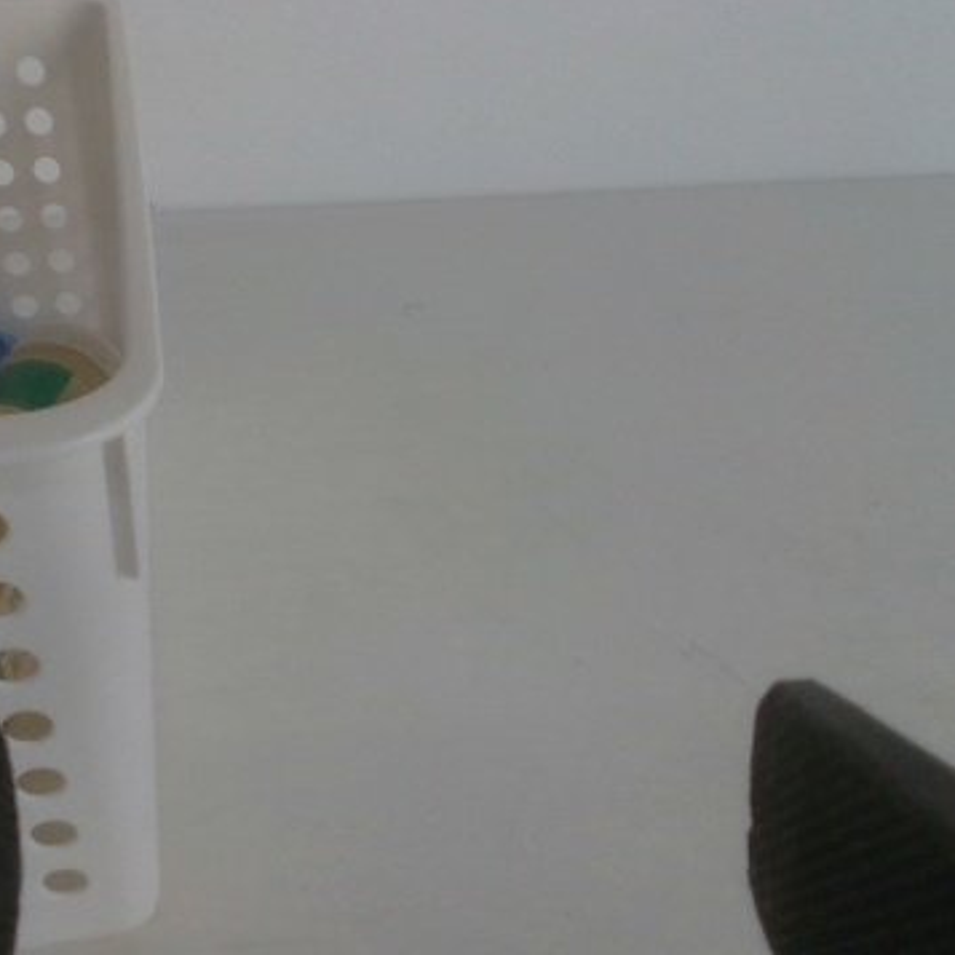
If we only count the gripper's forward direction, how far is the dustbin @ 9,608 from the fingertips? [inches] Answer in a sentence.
Counting only the direction the gripper points, the dustbin @ 9,608 is ahead of the jaw tips by 3.1 in.

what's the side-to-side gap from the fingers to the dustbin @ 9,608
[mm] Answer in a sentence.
With respect to the gripper tips, the lateral displacement of the dustbin @ 9,608 is 62 mm to the left.

